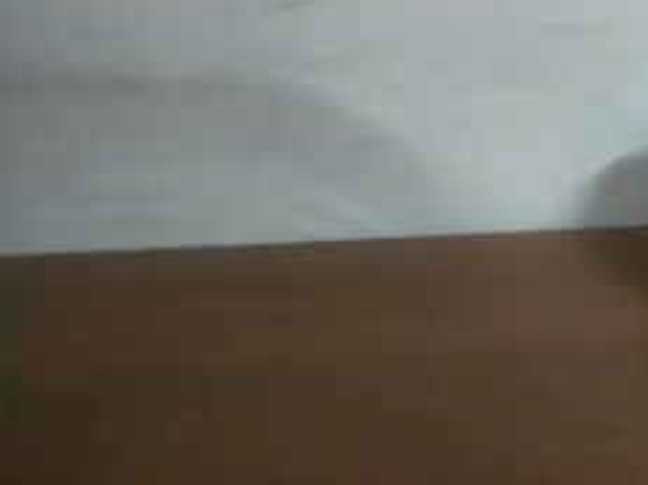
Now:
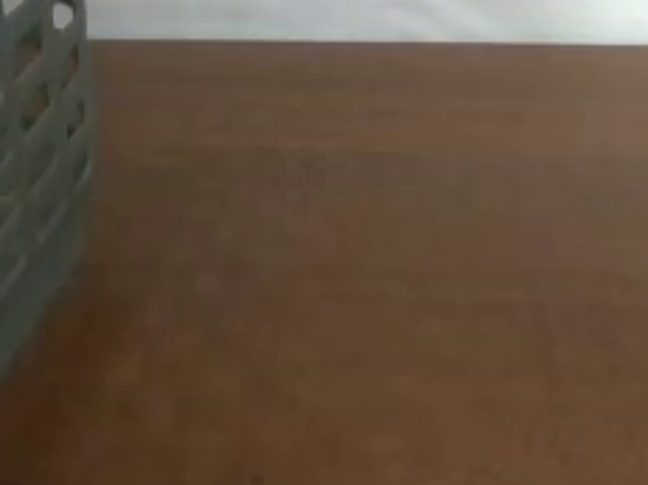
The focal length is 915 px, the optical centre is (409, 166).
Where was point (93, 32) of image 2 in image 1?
[3, 250]
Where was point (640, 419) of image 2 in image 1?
out of view
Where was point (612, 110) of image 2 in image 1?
[506, 300]
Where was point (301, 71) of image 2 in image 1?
[205, 279]
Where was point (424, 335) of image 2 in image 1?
out of view
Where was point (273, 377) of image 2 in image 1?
out of view
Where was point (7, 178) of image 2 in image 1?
out of view
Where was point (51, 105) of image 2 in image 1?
out of view
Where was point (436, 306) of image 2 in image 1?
out of view
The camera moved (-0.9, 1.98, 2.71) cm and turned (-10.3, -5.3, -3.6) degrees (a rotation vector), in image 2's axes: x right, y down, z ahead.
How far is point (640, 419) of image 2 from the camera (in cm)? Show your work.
Same point in image 1: out of view, so can't triangulate
Estimated depth ≈ 33.5 cm
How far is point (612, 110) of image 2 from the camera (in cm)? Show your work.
Same point in image 1: (506, 300)
Lens distortion: small
With the camera's turn undone = (506, 300) rotated by (10.3, 5.3, 3.6) degrees = (588, 144)
Parallax in y = 144 − 110 = 34 px
Pixels from centre = 144 − 166 = -22 px
Depth = (focal length × move down − pixels from centre × move ahead) ÷ parallax = (915 × 1.98 − (-22) × 2.71) ÷ 34 = (1811.7 − (-59.62)) ÷ 34 = 1871.32 ÷ 34 = 55.0 cm
